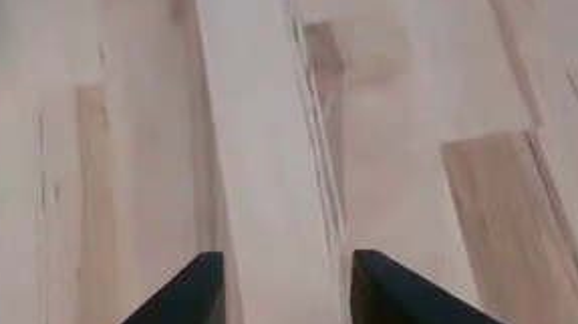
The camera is 0.25m above the table.
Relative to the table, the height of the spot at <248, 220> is 0.00m.
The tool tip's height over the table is 0.14m.
